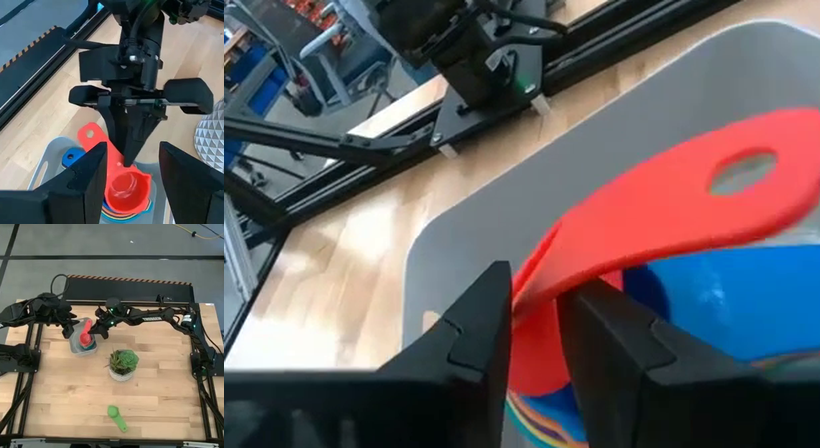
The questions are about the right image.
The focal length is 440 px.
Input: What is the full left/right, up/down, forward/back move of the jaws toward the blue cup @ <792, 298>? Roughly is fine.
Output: 3 in to the right / 0 in down / 0 in forward.
